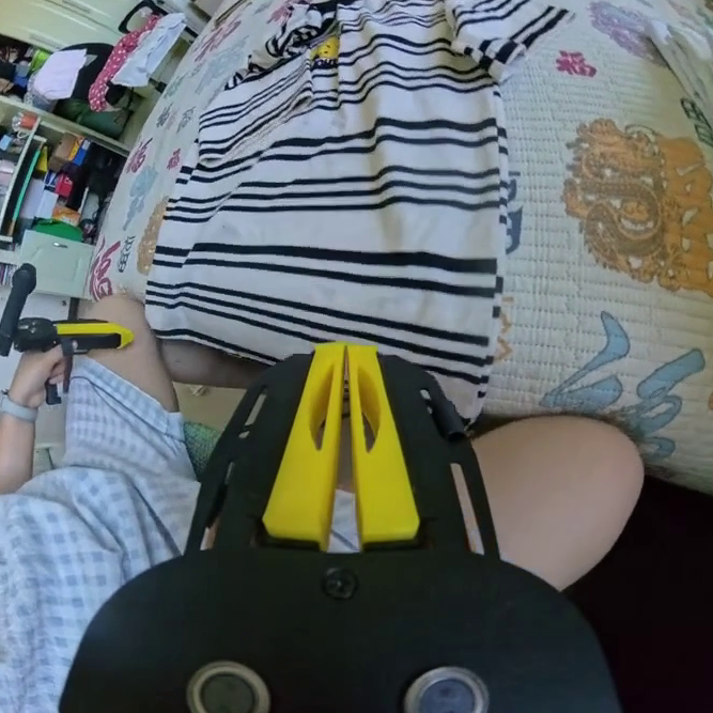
The surface at (449, 373) is at a depth of 9.0 inches.
distance from the surface at (374, 315) to the surface at (433, 287) is roughly 2.2 inches
The surface at (433, 287) sits 9.1 inches from the camera.
Along the camera's viewing axis, the surface at (374, 315) is 10.1 inches out.
Relative to the camera, the surface at (304, 306) sits at a depth of 11.4 inches.
The surface at (489, 129) and the surface at (439, 207) are 3.7 inches apart.
Measured from the camera, the closer of the surface at (439, 207) and the surface at (434, 500) is the surface at (434, 500).
